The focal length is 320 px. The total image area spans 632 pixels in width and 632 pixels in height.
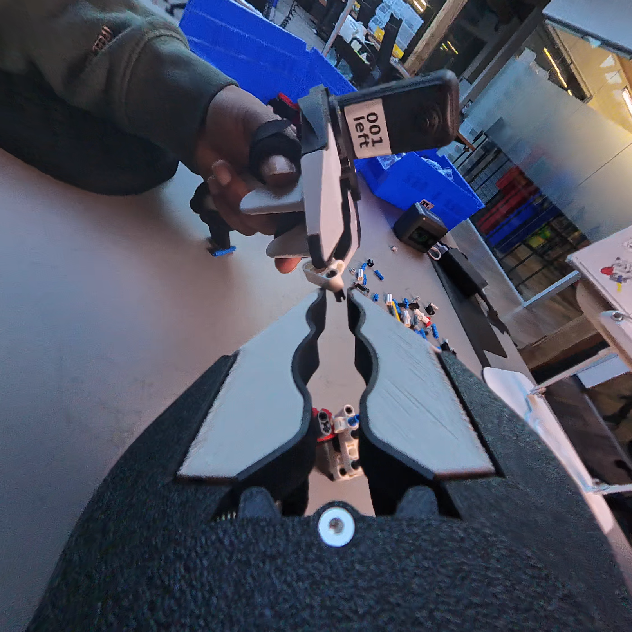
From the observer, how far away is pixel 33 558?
4.99 inches

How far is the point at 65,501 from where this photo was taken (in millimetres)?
141

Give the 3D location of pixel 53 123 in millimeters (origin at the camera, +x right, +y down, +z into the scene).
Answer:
(-182, -134, 240)

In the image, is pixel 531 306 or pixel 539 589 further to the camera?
pixel 531 306

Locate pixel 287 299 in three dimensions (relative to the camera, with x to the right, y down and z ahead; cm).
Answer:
(-2.4, -1.4, 29.7)

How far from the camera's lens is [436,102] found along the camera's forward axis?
0.211 m

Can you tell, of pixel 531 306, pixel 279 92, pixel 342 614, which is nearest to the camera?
pixel 342 614

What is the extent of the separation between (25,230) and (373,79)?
3.648 m

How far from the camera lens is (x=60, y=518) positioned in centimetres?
13.7

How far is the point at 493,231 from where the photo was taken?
4621mm

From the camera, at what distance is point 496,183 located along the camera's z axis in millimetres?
4764

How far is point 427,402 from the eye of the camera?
0.252 ft

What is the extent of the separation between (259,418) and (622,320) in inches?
17.12

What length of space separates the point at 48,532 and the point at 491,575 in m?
0.166

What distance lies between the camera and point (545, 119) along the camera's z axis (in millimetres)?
4182

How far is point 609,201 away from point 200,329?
4781mm

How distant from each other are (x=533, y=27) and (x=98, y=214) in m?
7.331

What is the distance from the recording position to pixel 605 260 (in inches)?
14.12

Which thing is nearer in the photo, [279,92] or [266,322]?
[266,322]

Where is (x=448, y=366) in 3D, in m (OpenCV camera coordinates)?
(0.039, 0.015, 0.088)

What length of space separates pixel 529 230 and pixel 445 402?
17.276 ft

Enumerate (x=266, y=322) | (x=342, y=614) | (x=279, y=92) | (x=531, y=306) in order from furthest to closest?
(x=531, y=306) > (x=279, y=92) > (x=266, y=322) > (x=342, y=614)

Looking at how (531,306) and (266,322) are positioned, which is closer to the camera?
(266,322)
